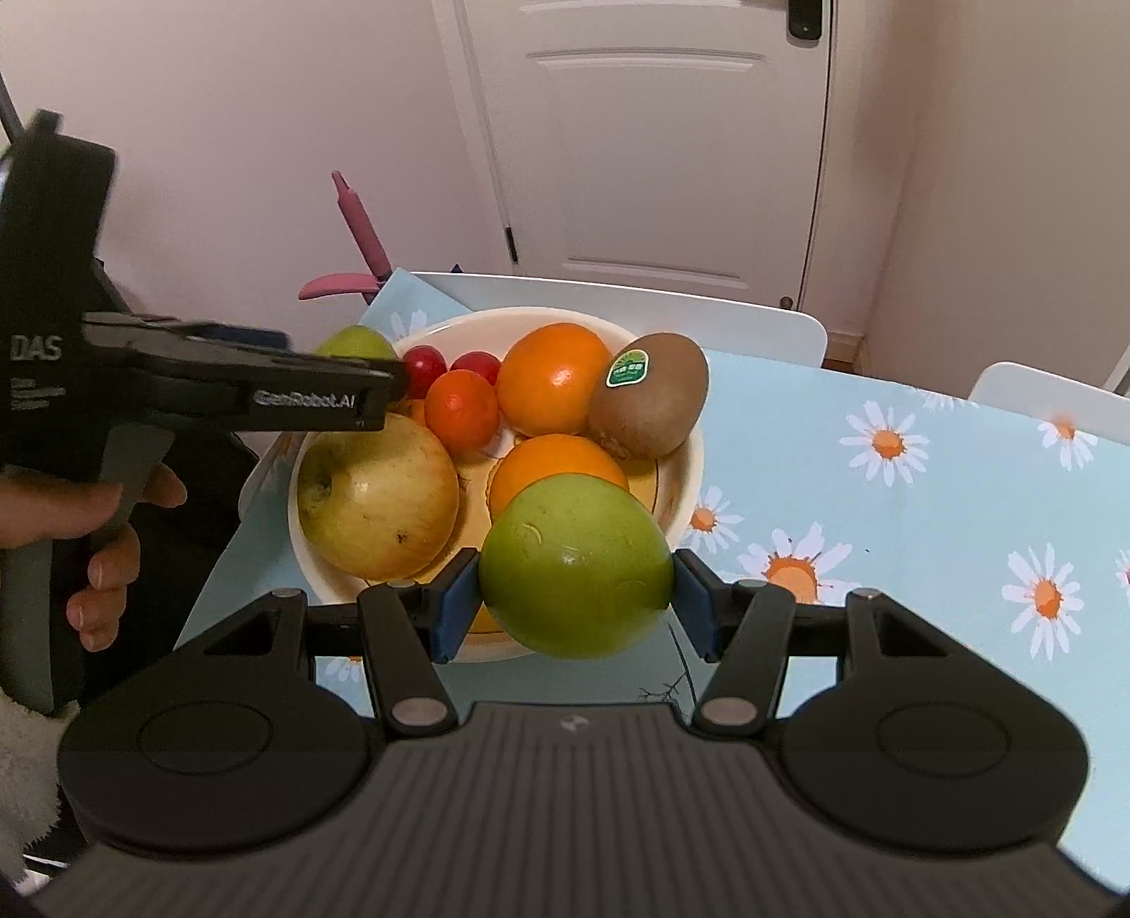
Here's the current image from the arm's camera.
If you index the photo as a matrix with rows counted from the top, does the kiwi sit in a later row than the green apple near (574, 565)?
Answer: no
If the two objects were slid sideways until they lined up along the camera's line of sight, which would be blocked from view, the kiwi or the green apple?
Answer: the kiwi
